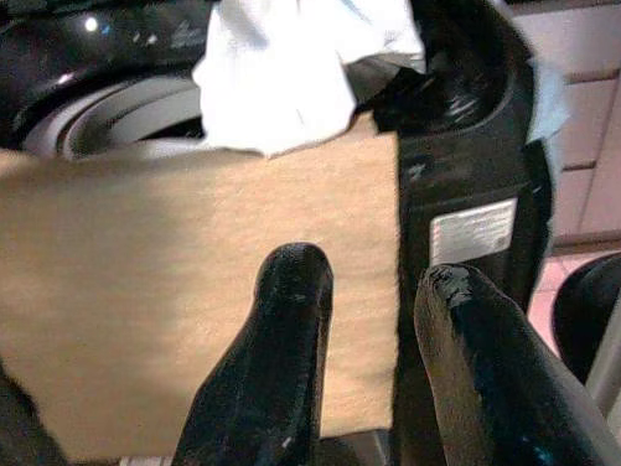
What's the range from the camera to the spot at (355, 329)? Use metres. 0.387m
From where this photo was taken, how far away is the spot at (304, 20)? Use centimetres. 32.1cm
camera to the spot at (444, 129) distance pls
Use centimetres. 32.6cm
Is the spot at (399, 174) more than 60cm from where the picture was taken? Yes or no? No
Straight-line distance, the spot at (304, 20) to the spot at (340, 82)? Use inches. 1.8in
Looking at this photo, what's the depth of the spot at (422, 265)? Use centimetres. 36.3cm
